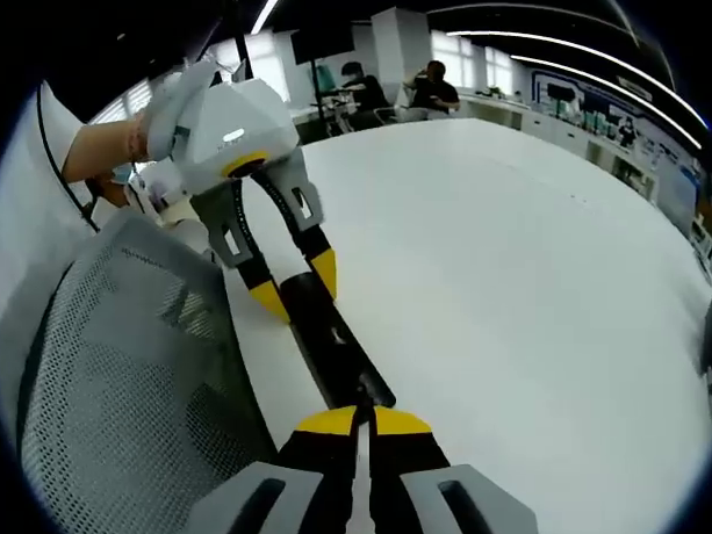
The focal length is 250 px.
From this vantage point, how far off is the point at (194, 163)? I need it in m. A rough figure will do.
About 0.09 m.

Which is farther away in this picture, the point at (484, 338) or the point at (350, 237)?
The point at (350, 237).

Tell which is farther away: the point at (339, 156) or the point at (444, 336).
The point at (339, 156).

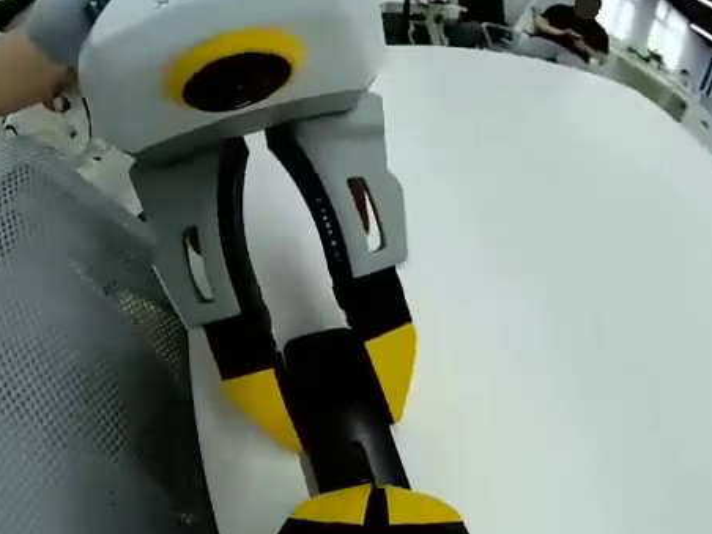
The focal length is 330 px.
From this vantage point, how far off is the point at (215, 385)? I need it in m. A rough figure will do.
About 0.17 m.

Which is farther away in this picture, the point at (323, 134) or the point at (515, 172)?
The point at (515, 172).

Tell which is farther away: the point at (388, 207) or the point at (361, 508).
The point at (388, 207).

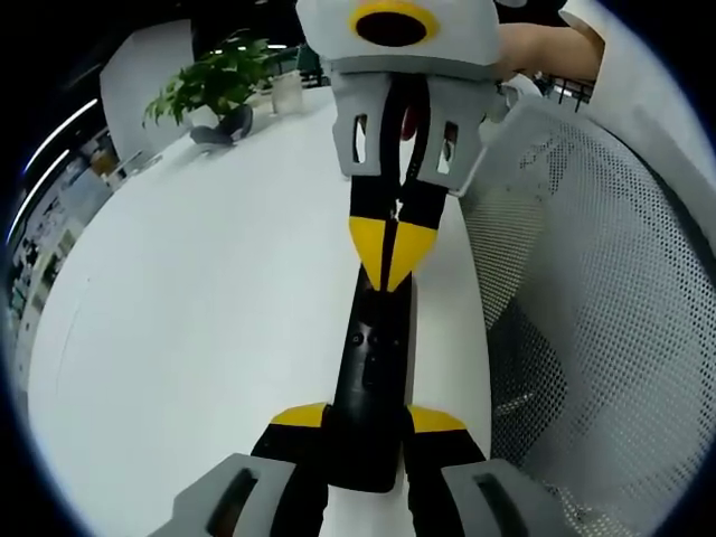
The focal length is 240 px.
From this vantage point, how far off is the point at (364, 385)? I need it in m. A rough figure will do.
About 0.14 m.

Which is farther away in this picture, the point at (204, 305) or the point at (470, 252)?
The point at (470, 252).

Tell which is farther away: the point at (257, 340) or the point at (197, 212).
The point at (197, 212).

